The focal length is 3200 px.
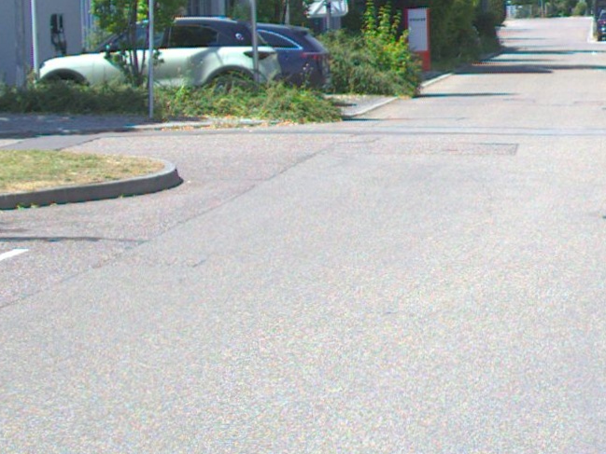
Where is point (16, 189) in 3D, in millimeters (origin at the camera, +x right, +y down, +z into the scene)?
(-2527, -333, 28481)

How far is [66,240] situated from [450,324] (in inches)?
297

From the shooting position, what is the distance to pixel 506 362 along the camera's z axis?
15.6m

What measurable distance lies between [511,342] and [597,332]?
69cm

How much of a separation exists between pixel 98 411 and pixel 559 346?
3.35m

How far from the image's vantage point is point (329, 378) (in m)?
14.9

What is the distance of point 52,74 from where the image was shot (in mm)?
50119

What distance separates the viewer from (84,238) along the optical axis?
967 inches

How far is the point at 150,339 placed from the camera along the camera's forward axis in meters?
17.0

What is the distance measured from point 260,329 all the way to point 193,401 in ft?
11.1

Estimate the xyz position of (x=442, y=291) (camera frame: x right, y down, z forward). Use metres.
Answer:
(0.86, 0.39, 19.80)

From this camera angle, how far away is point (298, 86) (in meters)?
50.0

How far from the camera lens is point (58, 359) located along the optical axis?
1589 centimetres

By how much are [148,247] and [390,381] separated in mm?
9133

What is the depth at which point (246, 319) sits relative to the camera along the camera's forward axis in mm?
18048

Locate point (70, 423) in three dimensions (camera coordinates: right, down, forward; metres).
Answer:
(-0.95, 0.80, 13.25)

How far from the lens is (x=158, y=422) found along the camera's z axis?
1329 cm
